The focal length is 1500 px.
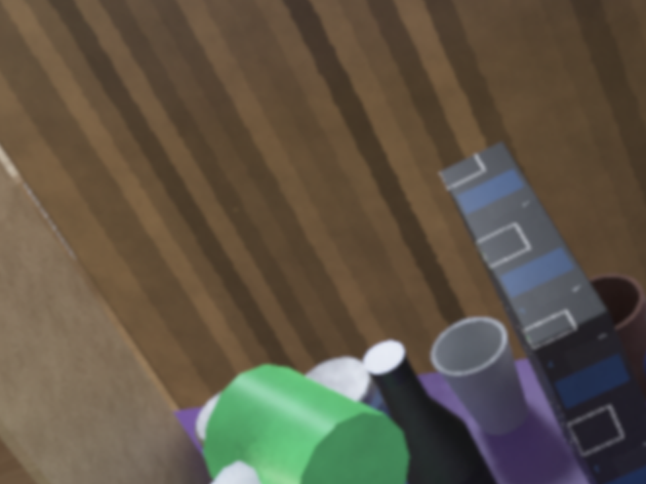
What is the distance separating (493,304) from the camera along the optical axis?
5.891 feet

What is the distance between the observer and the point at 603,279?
1.256 metres

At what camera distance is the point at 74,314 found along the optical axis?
1166 mm

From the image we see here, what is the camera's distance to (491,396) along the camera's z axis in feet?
4.114

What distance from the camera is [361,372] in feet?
4.042

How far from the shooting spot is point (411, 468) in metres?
1.099

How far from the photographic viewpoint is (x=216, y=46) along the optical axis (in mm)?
1611
